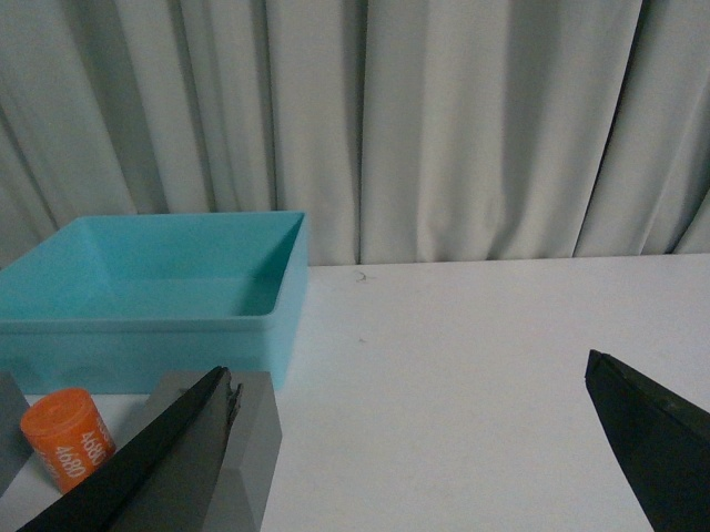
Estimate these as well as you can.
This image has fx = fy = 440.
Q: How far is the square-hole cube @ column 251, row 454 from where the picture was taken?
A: 31 cm
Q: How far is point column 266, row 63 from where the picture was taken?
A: 52 cm
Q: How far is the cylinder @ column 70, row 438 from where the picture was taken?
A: 32 cm
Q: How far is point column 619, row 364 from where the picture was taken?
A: 9 cm
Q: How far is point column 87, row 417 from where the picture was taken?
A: 33 cm
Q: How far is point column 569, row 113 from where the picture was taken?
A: 54 cm
